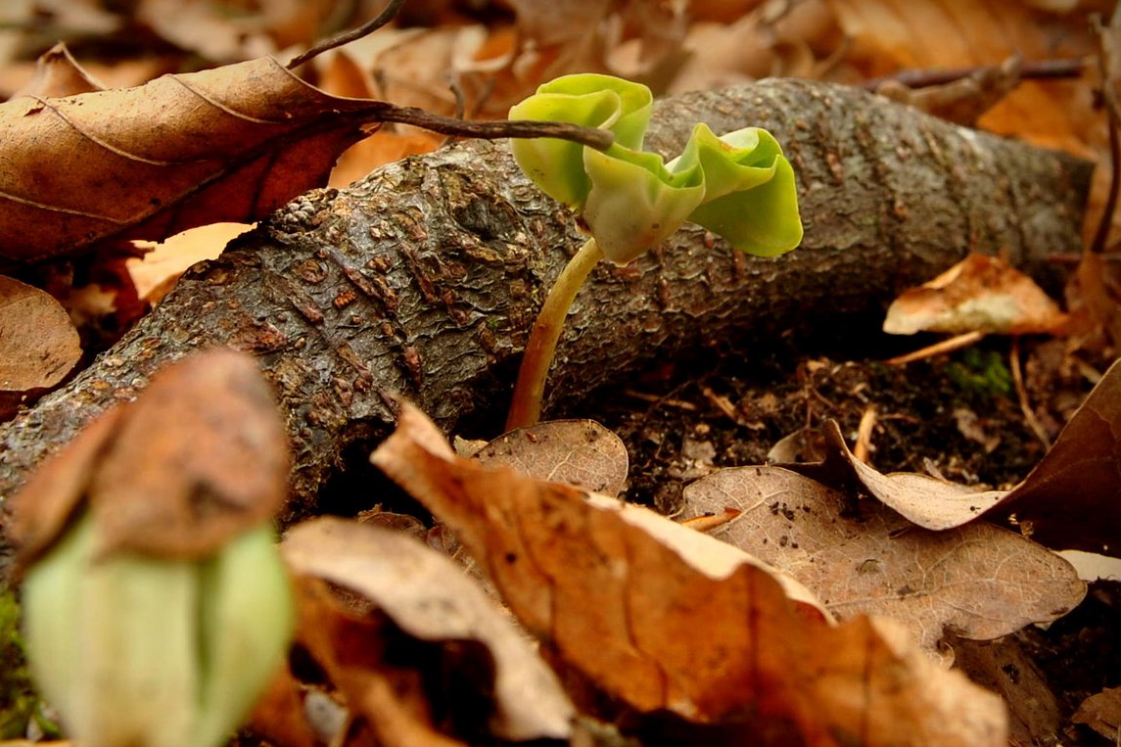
What is the distance between the camera and the thin twig @ (494, 126)?
roughly 6.9 inches
distance from camera to the brown fallen leaf with veins @ (717, 638)?
roughly 6.0 inches
Please report the distance between the lens and the pale green sprout @ (642, 197).
roughly 6.9 inches
So is the spot at pixel (662, 481) further from the camera than 11 inches, would you say? Write 1 for yes and 0 for no.
0
